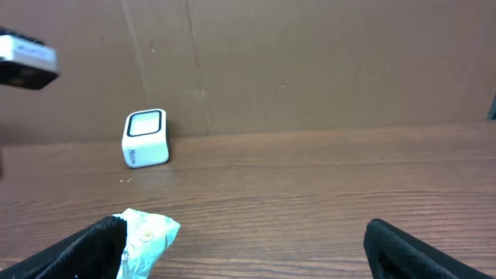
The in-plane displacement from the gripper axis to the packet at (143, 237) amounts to 8.1 centimeters left and 8.2 centimeters down.
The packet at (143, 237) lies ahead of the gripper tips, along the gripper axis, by 7.5 centimeters.
